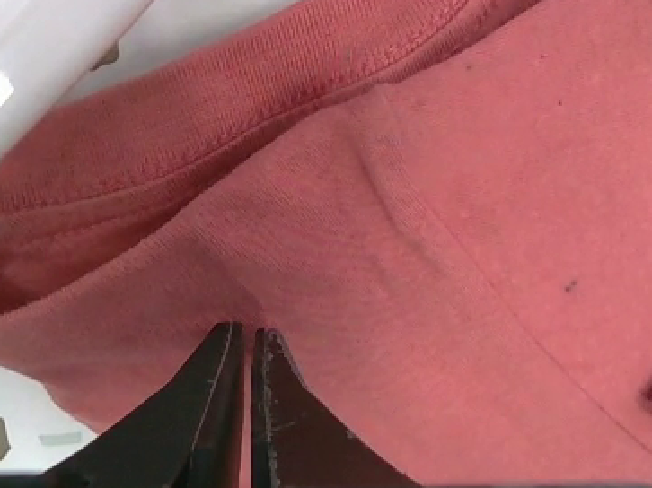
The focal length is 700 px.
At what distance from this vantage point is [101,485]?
7.0 centimetres

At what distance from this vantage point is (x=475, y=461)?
190mm

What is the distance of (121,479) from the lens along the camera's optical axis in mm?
72

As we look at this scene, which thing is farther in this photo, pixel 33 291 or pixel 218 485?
pixel 33 291

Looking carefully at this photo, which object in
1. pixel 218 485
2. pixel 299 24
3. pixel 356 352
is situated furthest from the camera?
pixel 356 352

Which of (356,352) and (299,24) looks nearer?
(299,24)

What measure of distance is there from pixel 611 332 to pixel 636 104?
5.7 cm

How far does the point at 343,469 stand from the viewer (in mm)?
78

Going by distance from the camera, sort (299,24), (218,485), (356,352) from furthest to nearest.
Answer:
(356,352)
(299,24)
(218,485)

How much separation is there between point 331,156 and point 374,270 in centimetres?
2.9

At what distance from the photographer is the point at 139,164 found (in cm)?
14.5

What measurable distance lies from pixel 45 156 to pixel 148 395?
0.195 feet

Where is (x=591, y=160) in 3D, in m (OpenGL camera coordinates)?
(0.060, 0.019, -0.162)

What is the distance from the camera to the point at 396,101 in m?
0.144

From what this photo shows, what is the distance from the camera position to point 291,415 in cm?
9.5

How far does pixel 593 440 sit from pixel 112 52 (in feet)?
0.514

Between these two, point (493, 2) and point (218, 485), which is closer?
point (218, 485)

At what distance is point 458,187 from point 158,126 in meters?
0.067

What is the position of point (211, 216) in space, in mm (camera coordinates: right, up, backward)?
(-24, 6, -144)

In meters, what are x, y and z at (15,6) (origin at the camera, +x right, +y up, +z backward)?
(-0.062, 0.048, -0.135)

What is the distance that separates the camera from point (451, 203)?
15.8cm

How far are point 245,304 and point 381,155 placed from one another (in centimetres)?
4.4

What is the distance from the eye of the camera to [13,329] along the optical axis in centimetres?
14.6
